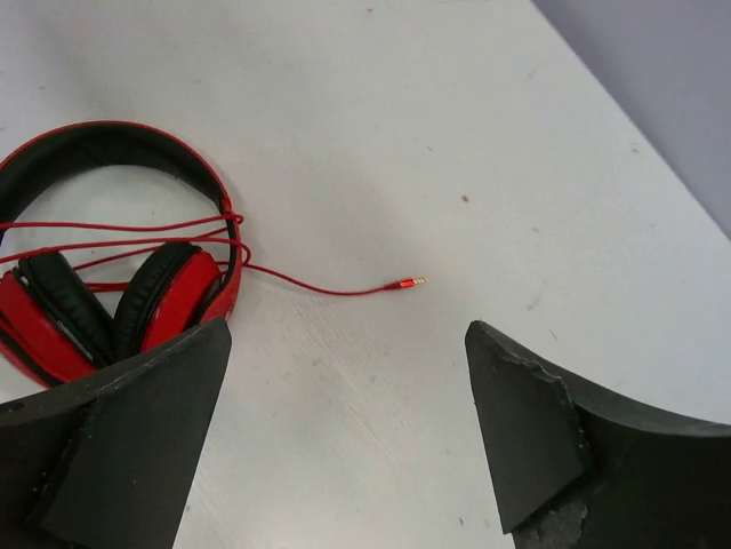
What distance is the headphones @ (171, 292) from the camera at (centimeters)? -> 26.1 cm.
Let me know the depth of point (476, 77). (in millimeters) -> 454 mm.
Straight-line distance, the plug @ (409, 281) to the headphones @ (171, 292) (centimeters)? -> 19.6 cm.
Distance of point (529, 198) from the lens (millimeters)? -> 432 mm.
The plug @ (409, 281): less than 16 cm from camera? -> No.
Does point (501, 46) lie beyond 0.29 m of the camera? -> Yes.
